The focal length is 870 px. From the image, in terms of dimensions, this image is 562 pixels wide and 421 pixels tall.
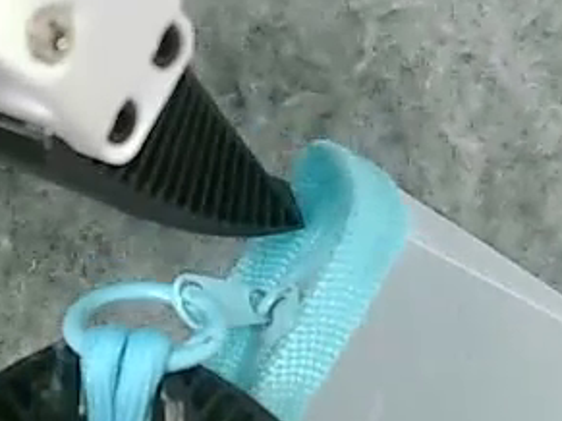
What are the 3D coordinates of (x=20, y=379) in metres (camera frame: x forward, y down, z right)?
(0.121, 0.024, -0.037)

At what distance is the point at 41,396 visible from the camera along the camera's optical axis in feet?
0.386

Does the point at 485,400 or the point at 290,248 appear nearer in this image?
the point at 290,248

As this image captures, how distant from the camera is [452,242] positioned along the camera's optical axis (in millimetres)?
245

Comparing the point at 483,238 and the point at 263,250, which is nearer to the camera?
the point at 263,250

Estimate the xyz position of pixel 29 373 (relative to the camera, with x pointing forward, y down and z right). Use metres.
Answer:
(0.123, 0.024, -0.036)

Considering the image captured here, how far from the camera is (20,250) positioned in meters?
0.208

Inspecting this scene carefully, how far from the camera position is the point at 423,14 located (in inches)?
9.86

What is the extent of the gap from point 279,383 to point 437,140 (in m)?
0.110

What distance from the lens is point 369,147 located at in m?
0.241

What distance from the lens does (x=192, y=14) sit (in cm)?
22.9

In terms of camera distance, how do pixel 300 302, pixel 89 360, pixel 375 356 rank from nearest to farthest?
pixel 89 360, pixel 300 302, pixel 375 356

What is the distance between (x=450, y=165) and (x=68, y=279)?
4.31 inches

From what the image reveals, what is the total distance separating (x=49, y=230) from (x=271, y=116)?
6.6 centimetres

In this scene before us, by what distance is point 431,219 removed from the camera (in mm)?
244

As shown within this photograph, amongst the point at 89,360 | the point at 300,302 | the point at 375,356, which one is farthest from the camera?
the point at 375,356

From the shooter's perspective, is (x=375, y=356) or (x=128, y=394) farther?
(x=375, y=356)

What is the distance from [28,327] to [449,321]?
0.112m

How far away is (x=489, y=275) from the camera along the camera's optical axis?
24.8 centimetres

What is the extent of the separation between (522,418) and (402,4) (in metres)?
0.118

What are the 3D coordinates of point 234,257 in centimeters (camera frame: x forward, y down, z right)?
(22.5, 1.2, -1.2)

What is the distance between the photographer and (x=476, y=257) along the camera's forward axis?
0.247 metres
